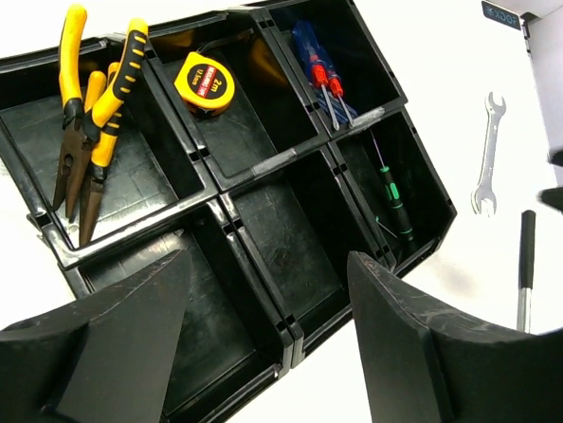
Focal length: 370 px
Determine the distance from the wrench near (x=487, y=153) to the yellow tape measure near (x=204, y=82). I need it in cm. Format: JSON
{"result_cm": 45.5}
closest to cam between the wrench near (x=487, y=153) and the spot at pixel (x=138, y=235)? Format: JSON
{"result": "spot at pixel (x=138, y=235)"}
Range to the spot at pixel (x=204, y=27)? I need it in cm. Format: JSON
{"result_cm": 36.3}
